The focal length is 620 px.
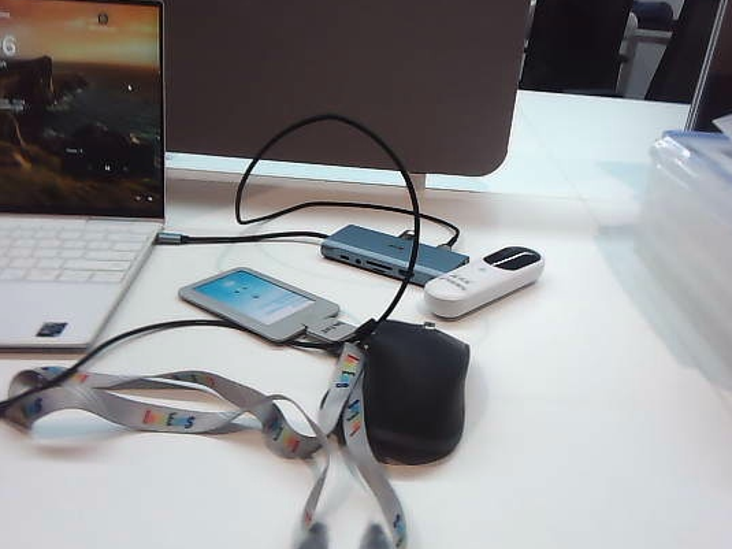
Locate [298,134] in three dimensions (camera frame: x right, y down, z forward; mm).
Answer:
(-76, -159, 718)

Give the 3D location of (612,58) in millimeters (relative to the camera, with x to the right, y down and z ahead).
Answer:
(1325, -1163, 3320)

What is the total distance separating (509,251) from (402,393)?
0.242m

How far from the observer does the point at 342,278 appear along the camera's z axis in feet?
1.716

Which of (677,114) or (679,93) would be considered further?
(679,93)

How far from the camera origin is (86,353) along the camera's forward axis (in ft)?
1.331

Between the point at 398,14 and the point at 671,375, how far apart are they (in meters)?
0.449

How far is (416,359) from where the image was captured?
0.348 m

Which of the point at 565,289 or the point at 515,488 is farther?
the point at 565,289

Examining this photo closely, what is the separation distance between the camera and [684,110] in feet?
4.296

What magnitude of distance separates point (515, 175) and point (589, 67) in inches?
114.02

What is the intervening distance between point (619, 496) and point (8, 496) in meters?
0.299

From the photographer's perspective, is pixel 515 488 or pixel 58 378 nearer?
pixel 515 488

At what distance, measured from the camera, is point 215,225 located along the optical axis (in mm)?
609

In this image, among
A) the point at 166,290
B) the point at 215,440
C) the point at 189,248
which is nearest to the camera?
the point at 215,440

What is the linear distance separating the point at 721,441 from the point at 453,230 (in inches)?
13.13

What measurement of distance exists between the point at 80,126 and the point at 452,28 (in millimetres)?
376

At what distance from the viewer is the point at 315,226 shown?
2.041ft

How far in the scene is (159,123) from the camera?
0.585 metres

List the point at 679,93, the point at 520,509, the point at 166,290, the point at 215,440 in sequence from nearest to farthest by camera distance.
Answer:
the point at 520,509 < the point at 215,440 < the point at 166,290 < the point at 679,93

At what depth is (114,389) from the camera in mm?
376

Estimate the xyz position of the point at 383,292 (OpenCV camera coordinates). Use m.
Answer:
(0.015, 0.015, 0.507)

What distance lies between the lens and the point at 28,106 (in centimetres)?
57.5
